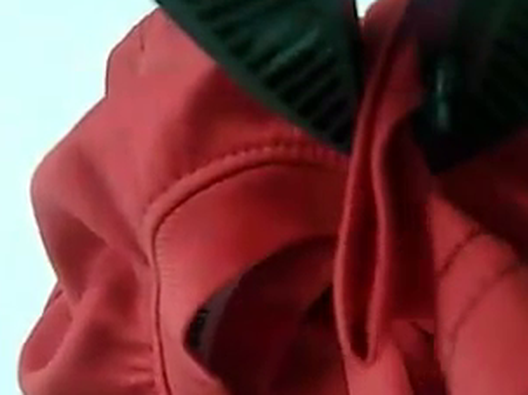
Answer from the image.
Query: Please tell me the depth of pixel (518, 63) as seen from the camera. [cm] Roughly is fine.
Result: 10cm.
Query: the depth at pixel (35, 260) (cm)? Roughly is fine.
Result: 24cm.
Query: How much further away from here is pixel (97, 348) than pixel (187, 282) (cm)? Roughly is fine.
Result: 3cm.
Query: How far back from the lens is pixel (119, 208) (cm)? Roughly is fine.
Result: 19cm.
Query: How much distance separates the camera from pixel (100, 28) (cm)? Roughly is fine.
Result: 25cm.
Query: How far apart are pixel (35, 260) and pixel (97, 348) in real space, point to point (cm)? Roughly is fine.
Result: 5cm.
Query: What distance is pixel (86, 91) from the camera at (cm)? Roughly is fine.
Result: 25cm.
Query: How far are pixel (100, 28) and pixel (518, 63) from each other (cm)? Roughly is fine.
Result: 17cm.
